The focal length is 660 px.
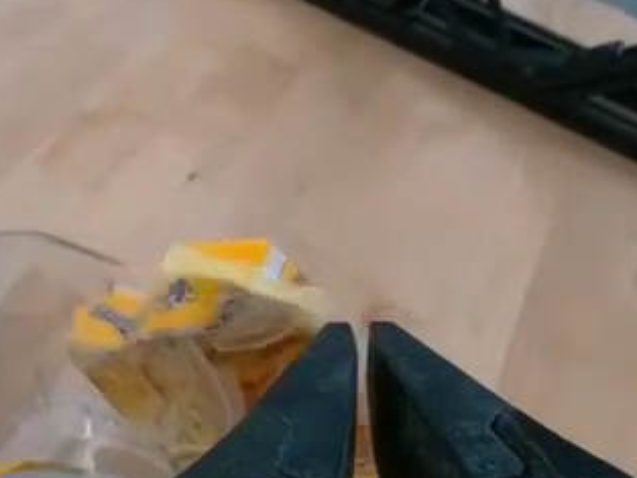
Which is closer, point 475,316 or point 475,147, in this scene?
point 475,316

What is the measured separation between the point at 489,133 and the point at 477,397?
398 millimetres

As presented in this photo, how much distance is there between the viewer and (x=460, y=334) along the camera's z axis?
1.161 feet

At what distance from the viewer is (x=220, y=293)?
0.349 feet

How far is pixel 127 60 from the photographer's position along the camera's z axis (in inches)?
16.61

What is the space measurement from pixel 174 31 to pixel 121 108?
0.270 feet

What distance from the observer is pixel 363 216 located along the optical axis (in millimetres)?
387

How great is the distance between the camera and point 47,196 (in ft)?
1.149

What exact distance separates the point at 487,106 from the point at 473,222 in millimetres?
108

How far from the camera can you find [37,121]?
1.240 feet

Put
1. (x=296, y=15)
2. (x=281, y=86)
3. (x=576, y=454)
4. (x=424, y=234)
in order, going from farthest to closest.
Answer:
(x=296, y=15)
(x=281, y=86)
(x=424, y=234)
(x=576, y=454)

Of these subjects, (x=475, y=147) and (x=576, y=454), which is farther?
(x=475, y=147)

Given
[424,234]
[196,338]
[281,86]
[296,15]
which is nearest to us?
[196,338]

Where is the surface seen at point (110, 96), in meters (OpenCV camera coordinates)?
(-0.127, -0.087, 0.401)

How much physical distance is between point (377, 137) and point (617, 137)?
171mm

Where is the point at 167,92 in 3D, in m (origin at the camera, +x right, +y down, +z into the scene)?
(-0.095, -0.092, 0.413)

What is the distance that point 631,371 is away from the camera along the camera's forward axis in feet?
1.187

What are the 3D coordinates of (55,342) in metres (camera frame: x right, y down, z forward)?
(-0.123, 0.049, 0.305)

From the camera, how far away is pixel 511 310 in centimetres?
36.9

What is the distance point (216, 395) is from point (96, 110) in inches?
12.49

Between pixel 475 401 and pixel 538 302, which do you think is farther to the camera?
pixel 538 302

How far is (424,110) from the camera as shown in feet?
1.478
